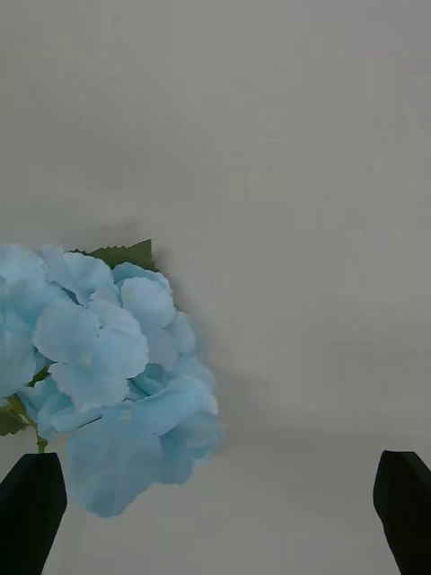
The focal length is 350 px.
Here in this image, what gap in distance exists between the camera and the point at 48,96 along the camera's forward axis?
17.4 centimetres

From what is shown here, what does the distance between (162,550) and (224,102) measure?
30.3 cm

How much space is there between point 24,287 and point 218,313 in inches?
4.06

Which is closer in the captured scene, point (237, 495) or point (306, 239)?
point (306, 239)

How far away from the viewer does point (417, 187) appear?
0.599 feet

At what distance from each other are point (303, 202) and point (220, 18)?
3.74 inches

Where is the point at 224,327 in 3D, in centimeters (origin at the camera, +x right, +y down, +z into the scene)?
(0.8, 2.3, 20.8)

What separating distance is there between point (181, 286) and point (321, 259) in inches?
3.10

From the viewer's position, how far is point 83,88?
6.79 inches

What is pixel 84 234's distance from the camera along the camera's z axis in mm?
193

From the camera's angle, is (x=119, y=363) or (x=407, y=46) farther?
(x=407, y=46)

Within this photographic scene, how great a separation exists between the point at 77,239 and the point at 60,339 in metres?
0.08

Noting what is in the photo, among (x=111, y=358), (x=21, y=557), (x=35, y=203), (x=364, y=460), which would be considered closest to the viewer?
(x=21, y=557)

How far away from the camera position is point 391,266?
19.5 centimetres

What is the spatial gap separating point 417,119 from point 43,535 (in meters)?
0.22

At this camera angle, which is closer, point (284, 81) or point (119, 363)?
point (119, 363)

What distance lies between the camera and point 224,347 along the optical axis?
21.1 centimetres

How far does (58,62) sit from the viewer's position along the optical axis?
6.67 inches

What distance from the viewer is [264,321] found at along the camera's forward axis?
206mm

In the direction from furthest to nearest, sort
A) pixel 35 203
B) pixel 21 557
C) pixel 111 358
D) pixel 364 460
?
1. pixel 364 460
2. pixel 35 203
3. pixel 111 358
4. pixel 21 557

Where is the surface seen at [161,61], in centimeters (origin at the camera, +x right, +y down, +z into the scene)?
(-2.4, -10.9, 16.8)

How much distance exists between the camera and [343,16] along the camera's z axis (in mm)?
161

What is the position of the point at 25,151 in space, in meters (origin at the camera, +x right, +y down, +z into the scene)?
(-0.096, -0.071, 0.181)
